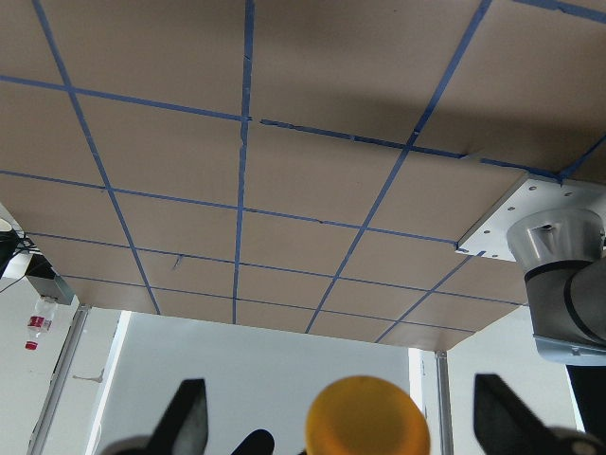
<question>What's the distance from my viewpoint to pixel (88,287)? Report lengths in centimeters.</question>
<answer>126 cm</answer>
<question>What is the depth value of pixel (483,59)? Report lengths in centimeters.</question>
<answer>51 cm</answer>
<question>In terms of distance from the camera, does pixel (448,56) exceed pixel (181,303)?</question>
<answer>No</answer>
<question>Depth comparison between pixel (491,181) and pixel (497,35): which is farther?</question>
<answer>Pixel (491,181)</answer>
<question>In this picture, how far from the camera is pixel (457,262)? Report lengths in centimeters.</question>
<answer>94 cm</answer>
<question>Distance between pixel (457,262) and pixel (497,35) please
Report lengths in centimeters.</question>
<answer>55 cm</answer>
